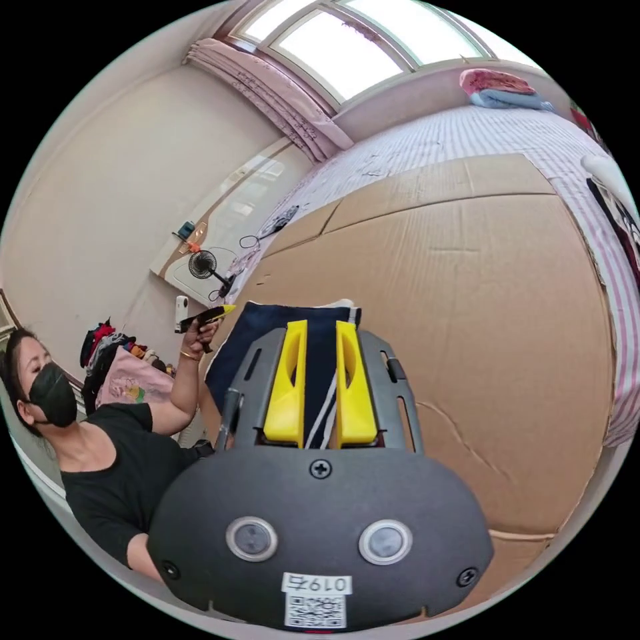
Does the camera see pixel <343, 170> from a shorter distance than pixel <340, 237>?
Answer: No.
What's the spatial distance between pixel <297, 178> and pixel <442, 265> in millimeters?
Answer: 4019 mm.
distance pixel <340, 237> and pixel <478, 389>
Measure in millimeters.
Answer: 821 mm.
Is pixel <478, 389> in excess of 500 mm from the lens?
Answer: No.
Kindly provide the distance between pixel <343, 170> and pixel <362, 319>. Measure in millimeters.
Answer: 2278 mm.
